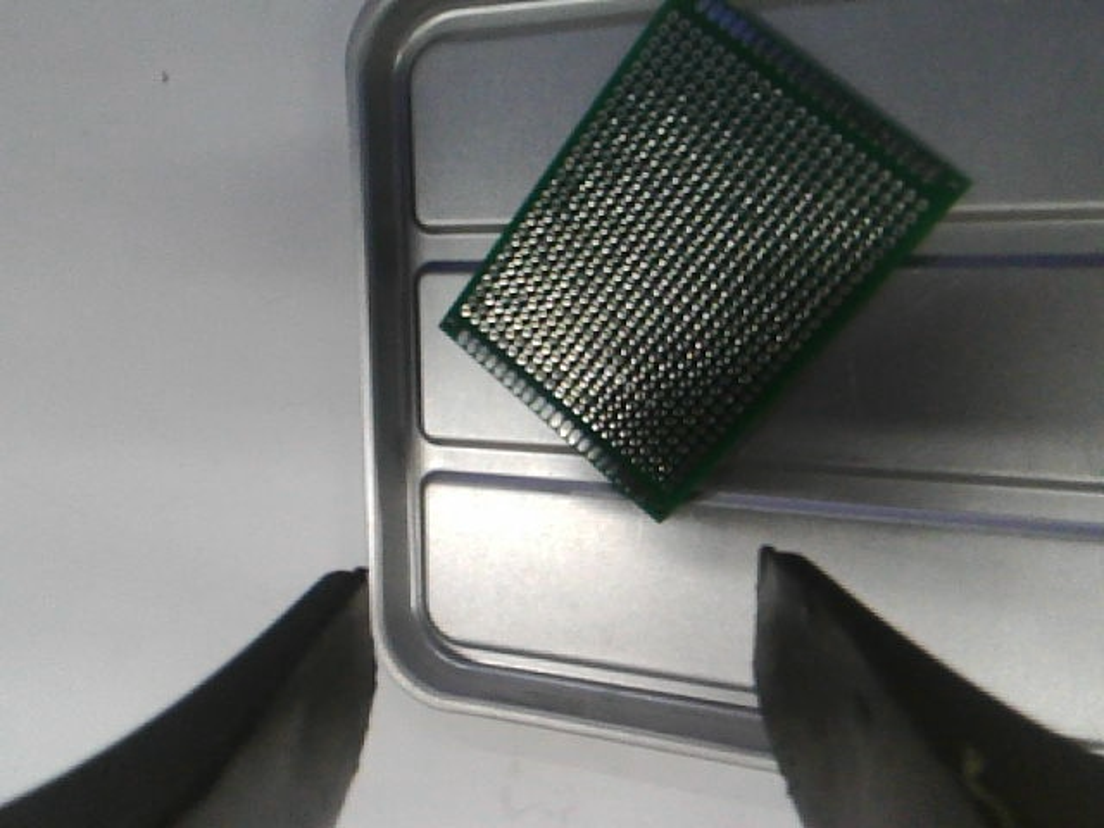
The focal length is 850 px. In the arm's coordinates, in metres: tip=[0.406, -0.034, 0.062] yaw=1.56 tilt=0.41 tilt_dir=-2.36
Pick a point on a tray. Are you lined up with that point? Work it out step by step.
Tray: pixel (928, 461)
Where the gripper would land: (646, 535)
Gap right in the picture ~ 0.050 m
Gap up in the picture ~ 0.017 m
Picture right, in the arm's axes = (cos(yaw), sin(yaw)) = (cos(1.56), sin(1.56)) = (0.011, 1.000)
Picture up, in the arm's axes = (-sin(yaw), cos(yaw)) = (-1.000, 0.011)
Move = gap right * picture right + gap up * picture up = 0.050 * (0.011, 1.000) + 0.017 * (-1.000, 0.011) = (-0.016, 0.050) m
New position = tip + move = (0.406, -0.034) + (-0.016, 0.050) = (0.390, 0.016) m
Length of the move = sqrt((-0.016)**2 + 0.050**2) = 0.052 m
Lined up (within 0.02 m)? 0.052 >= 0.02, so no
